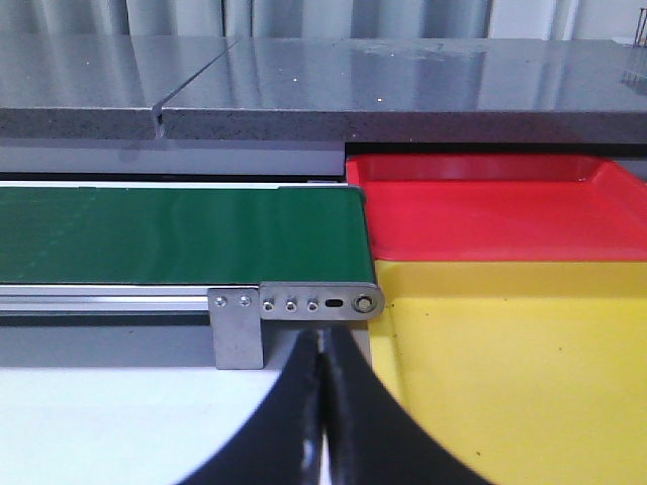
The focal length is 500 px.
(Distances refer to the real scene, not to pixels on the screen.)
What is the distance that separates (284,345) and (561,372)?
0.635 ft

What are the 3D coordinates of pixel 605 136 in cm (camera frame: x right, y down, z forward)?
(33.4, -11.0, 58.9)

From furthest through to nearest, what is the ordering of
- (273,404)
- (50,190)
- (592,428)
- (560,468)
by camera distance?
(50,190) > (592,428) > (560,468) > (273,404)

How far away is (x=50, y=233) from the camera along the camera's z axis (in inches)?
14.94

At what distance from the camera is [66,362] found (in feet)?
1.17

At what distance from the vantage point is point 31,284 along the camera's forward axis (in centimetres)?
32.2

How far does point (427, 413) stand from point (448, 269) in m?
0.14

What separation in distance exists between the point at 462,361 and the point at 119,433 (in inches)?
8.97

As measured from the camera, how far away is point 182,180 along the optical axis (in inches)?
25.48

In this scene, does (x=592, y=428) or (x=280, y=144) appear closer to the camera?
(x=592, y=428)

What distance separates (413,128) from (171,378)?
39.4 centimetres

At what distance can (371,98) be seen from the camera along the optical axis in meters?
0.63

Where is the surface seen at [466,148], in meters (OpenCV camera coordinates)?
(0.183, -0.103, 0.623)

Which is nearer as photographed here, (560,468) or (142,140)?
(560,468)

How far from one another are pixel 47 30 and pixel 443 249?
1137 mm

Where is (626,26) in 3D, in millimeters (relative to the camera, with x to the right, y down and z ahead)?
(686, -458, 1124)

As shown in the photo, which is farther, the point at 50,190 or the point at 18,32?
the point at 18,32

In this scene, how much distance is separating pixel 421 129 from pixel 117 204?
0.35 m

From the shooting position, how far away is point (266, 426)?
7.5 centimetres

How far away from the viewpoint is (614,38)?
1.12 meters

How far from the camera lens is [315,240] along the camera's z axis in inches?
14.59

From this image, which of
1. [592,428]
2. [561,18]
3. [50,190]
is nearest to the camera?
[592,428]

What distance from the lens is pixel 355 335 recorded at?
356 mm
